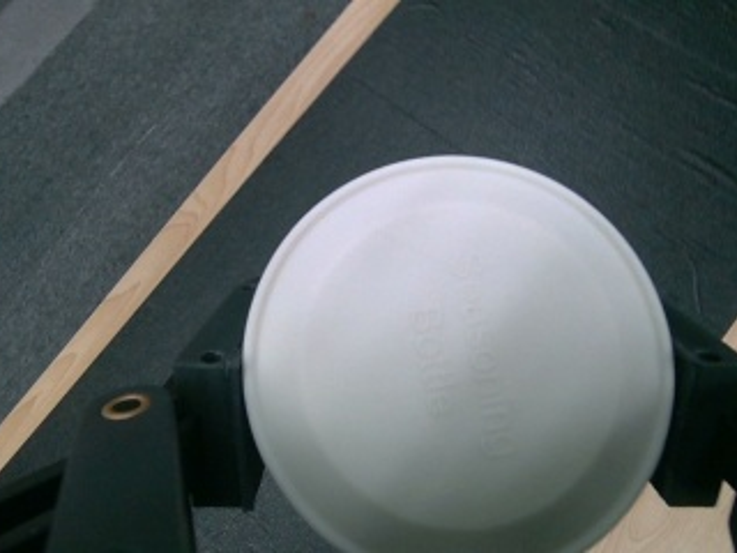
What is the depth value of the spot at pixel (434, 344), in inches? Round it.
The camera is 3 in from the spot at pixel (434, 344).

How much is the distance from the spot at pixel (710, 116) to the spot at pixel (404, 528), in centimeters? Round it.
roughly 58 cm

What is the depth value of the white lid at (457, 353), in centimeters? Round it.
Around 7 cm.

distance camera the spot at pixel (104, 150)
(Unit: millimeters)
Close to 1283 mm.

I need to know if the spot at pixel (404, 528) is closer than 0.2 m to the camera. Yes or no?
Yes

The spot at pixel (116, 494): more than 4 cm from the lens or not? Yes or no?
Yes

